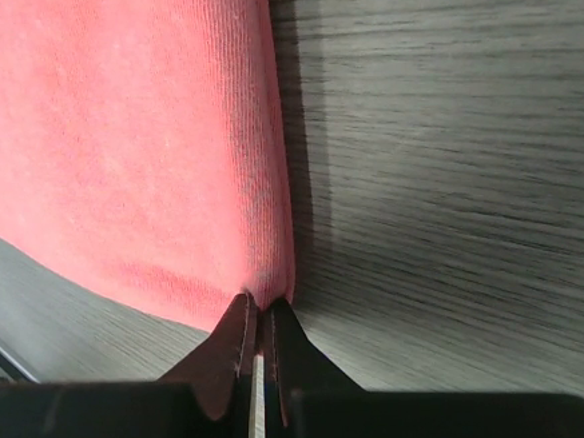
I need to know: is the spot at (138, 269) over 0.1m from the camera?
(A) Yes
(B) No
(A)
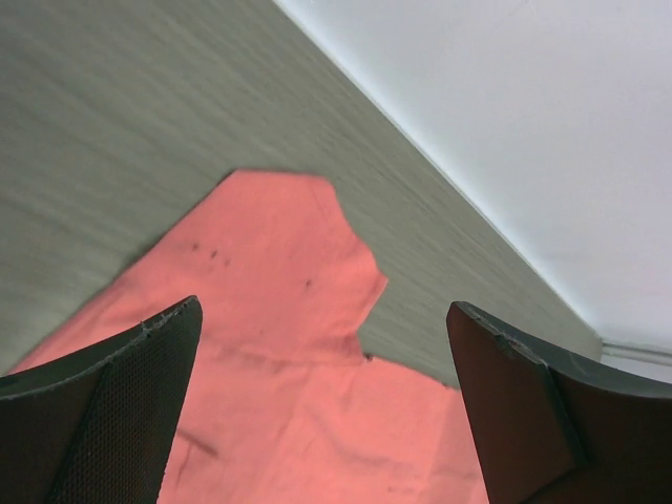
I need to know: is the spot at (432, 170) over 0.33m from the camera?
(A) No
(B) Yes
(B)
